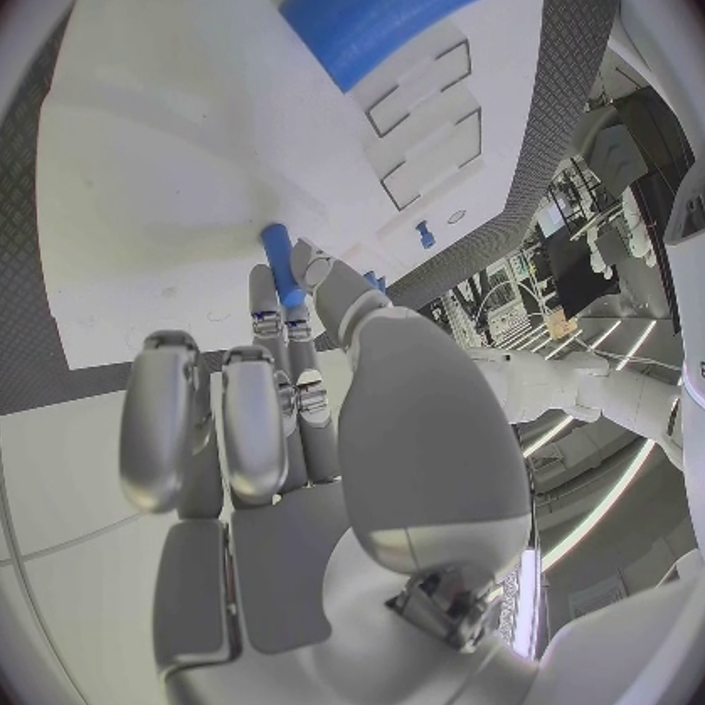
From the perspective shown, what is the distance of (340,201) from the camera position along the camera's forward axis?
0.142 m

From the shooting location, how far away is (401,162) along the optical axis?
11.1cm

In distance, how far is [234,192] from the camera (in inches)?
3.68

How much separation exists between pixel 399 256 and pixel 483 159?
13.5cm

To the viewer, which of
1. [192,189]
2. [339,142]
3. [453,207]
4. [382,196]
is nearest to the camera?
[192,189]

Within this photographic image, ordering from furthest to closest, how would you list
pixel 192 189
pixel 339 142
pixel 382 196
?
1. pixel 382 196
2. pixel 339 142
3. pixel 192 189

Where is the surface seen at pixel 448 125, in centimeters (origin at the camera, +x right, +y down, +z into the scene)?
(5.4, -10.1, 9.4)

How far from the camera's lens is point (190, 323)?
18.0 cm

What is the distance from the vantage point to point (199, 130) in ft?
0.200

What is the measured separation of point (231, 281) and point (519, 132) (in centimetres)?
26.7

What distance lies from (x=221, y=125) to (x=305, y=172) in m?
0.052

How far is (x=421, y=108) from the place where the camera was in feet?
0.280

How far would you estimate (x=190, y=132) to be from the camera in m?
0.059

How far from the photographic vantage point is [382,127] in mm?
92

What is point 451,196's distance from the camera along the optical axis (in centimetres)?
18.2

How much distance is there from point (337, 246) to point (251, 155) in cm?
11.0

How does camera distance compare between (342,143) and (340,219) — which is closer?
(342,143)

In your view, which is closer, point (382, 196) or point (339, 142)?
point (339, 142)

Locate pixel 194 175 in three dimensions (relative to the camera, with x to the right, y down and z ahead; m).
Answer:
(-0.069, -0.062, 0.072)

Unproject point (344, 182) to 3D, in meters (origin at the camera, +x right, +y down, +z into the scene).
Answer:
(-0.005, -0.087, 0.128)

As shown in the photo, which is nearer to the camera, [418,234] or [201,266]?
[201,266]

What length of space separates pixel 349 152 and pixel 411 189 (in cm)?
4.7
